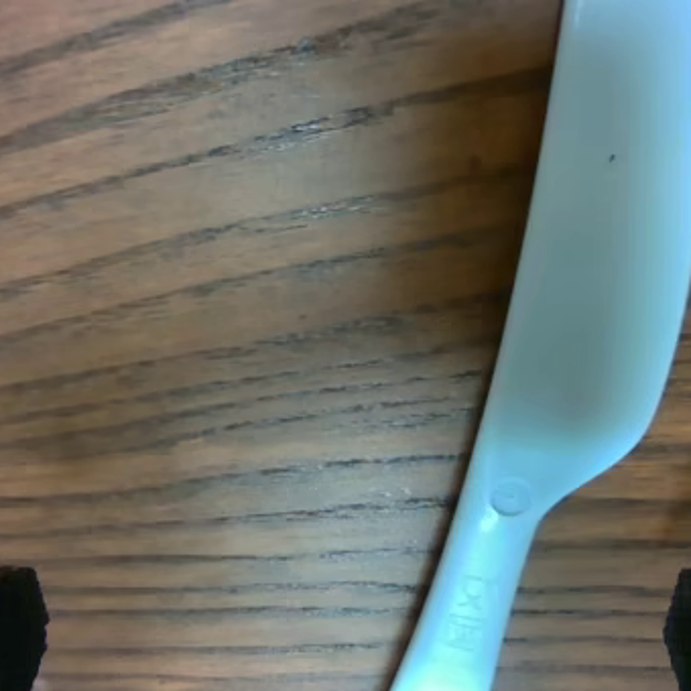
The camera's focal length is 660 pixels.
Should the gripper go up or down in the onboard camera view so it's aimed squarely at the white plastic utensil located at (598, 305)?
Up
